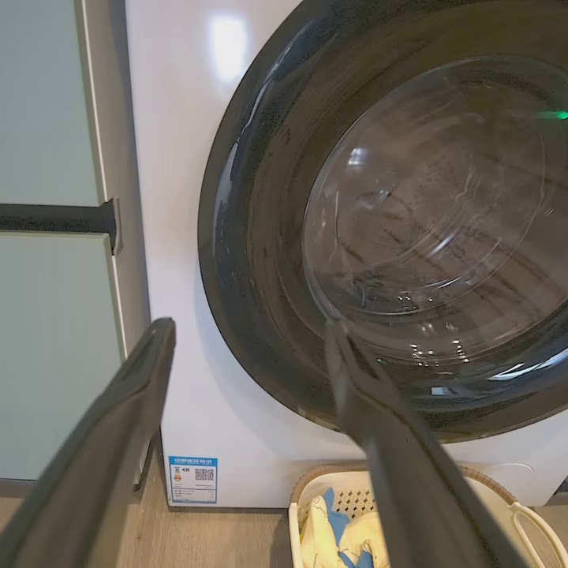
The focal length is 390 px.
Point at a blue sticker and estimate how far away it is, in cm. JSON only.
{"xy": [193, 478], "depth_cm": 54.9}
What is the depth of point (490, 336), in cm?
41.7
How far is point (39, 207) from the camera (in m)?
0.360
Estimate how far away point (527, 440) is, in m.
0.512
